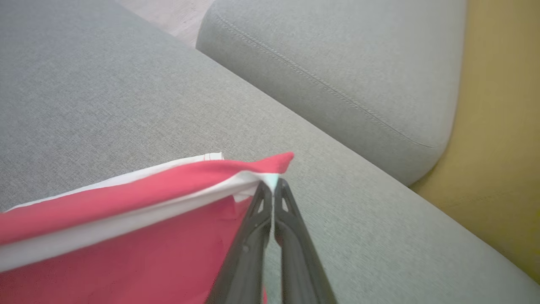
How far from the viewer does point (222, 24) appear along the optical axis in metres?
0.40

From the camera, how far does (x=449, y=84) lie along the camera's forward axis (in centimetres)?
43.5

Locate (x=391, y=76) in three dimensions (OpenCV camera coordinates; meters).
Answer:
(0.227, -0.173, 0.385)

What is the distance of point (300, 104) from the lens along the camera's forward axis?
0.41 metres

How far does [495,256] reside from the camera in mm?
271

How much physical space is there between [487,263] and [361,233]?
19.8 centimetres

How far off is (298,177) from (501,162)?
1.139 ft

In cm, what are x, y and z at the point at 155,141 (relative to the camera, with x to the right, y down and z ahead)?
(-12.2, -2.9, 21.8)

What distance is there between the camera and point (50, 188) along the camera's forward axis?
179mm

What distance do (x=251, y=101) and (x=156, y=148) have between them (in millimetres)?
133

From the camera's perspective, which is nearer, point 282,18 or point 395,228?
point 395,228

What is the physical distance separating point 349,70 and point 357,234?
297 millimetres

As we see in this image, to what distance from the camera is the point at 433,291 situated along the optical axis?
214 mm

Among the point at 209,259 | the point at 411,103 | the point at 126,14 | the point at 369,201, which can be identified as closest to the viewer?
the point at 209,259

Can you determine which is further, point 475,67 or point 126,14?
point 475,67

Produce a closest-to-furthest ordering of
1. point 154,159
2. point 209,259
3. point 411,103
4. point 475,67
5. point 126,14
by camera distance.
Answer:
point 209,259
point 154,159
point 126,14
point 411,103
point 475,67

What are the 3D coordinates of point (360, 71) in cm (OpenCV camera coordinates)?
(16.5, -17.9, 37.7)

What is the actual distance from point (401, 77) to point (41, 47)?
22.15 inches

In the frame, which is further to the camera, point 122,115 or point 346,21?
point 346,21

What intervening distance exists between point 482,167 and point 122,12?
2.114 ft

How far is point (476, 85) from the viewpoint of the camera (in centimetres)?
46.0

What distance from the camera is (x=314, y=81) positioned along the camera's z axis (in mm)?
378

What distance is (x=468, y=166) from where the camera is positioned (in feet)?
1.22
